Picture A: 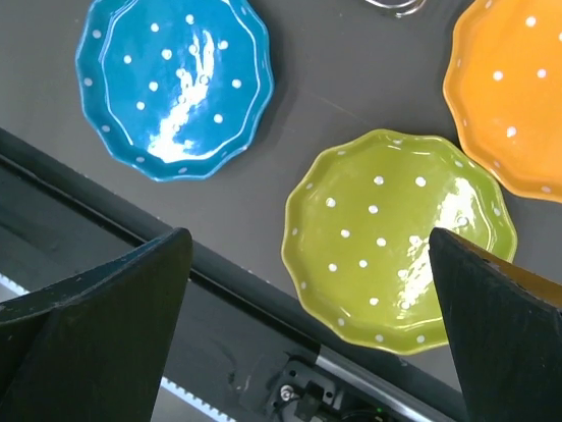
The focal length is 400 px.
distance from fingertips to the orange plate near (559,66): 26.8 cm.
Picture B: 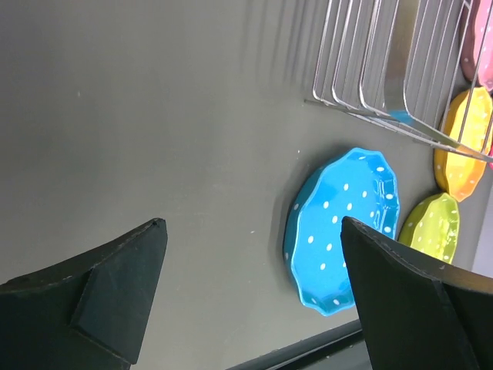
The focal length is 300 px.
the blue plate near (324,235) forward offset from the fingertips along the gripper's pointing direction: 9.5 cm.
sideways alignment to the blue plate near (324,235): 8.2 cm right.
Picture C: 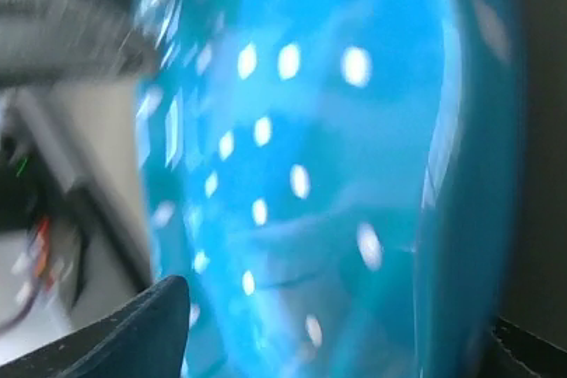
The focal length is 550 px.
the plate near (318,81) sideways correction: 0.4 cm right.
